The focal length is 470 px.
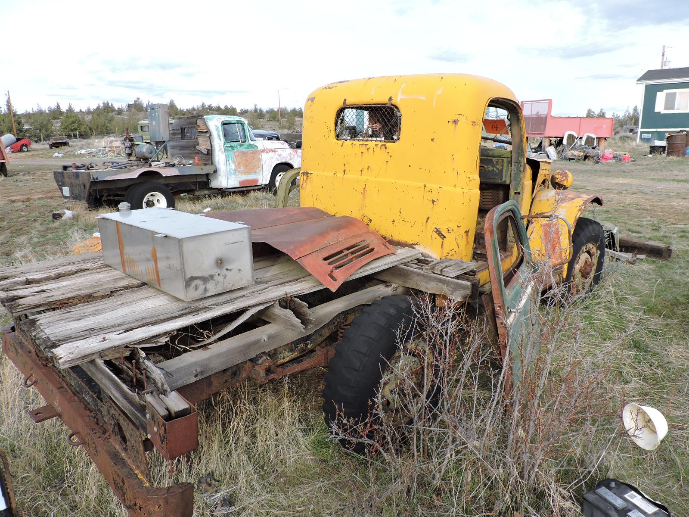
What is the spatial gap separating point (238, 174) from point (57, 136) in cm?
3220

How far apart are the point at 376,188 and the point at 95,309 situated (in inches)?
81.9

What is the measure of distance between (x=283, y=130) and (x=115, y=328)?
3433 cm

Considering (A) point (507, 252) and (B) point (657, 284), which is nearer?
(A) point (507, 252)

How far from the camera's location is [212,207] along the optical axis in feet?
32.1

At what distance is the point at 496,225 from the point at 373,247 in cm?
80

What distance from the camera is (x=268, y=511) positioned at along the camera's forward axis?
2.35 m

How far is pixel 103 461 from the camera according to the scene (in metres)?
2.01

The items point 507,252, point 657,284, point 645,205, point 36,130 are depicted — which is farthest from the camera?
point 36,130

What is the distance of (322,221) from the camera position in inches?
129

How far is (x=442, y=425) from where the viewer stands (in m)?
2.84

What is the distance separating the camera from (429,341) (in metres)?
2.79

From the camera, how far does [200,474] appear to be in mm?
2586

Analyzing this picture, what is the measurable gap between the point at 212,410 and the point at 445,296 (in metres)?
1.67

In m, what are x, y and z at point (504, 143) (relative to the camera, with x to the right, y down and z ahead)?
(1.65, -1.18, 4.85)

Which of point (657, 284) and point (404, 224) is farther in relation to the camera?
point (657, 284)

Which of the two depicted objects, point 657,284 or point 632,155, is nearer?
point 657,284

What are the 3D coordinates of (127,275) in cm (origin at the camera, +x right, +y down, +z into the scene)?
(-125, 10, 271)

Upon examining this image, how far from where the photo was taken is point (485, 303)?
111 inches

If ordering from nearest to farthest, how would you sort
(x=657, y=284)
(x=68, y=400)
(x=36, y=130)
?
1. (x=68, y=400)
2. (x=657, y=284)
3. (x=36, y=130)

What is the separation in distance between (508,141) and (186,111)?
43.0 metres

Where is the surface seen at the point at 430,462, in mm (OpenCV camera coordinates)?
(431, 1021, 2371)

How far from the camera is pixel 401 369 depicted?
259cm
